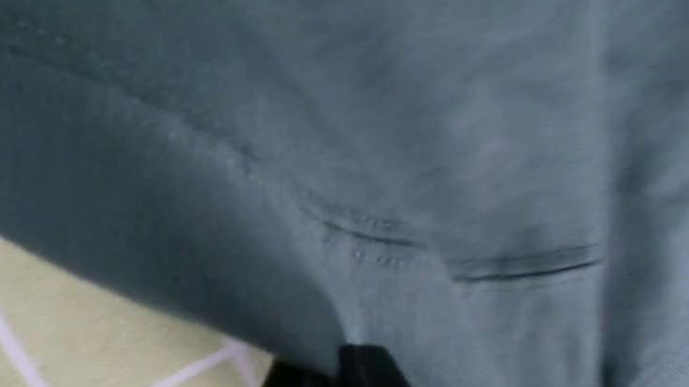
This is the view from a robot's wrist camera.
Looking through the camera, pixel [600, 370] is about 202 mm away.
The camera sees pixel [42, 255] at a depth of 163 mm.
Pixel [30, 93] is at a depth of 150 mm.
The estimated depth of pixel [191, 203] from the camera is 161 mm.
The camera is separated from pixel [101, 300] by 169 mm.
